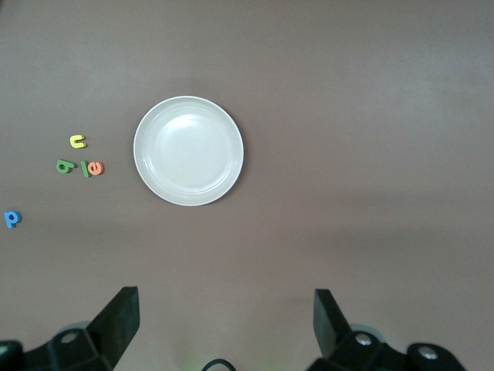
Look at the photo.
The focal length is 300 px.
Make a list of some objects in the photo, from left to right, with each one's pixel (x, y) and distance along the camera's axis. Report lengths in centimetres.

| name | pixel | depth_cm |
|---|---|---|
| blue letter p | [11, 218] | 59.3 |
| white plate | [188, 151] | 55.9 |

